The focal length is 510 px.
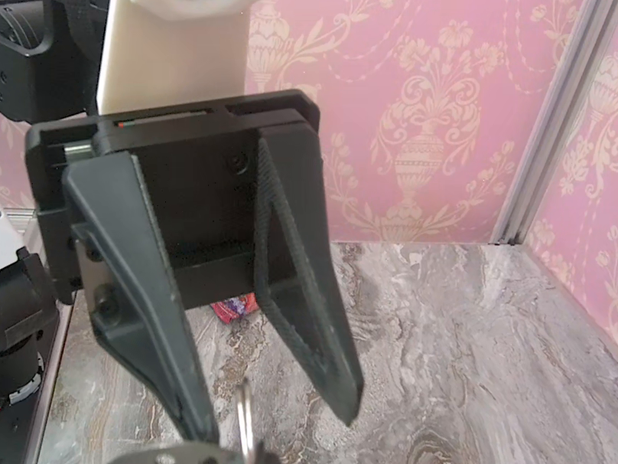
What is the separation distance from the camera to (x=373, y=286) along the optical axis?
768 mm

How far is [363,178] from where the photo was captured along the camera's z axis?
0.866 m

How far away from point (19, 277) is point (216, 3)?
1.336 feet

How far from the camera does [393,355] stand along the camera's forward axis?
0.667 metres

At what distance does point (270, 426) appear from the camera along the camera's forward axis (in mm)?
552

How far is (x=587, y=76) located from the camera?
824 millimetres

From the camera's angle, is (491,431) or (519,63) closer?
(491,431)

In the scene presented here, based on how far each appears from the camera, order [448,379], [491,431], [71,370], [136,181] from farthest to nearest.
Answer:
1. [448,379]
2. [491,431]
3. [71,370]
4. [136,181]

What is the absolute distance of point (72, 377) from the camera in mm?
546

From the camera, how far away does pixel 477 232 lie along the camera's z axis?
3.221ft

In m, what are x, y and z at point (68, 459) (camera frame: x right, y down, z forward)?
(-0.228, 0.199, 0.479)

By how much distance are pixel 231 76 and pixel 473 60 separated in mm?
697

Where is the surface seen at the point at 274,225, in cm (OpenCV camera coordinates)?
(-1.2, -0.3, 17.1)

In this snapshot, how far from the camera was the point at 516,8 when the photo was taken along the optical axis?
0.765 meters

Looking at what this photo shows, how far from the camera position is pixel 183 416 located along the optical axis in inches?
5.01

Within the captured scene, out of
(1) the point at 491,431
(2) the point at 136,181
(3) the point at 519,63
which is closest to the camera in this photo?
(2) the point at 136,181

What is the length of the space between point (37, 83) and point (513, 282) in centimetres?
75.8

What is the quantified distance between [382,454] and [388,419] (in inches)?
1.68

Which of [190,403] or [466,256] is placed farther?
[466,256]

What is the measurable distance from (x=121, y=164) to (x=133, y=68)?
0.036 m

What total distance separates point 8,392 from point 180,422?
17.92 inches

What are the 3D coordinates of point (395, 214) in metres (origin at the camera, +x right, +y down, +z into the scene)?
(0.144, -0.032, 0.922)

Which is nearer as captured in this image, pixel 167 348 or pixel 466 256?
pixel 167 348
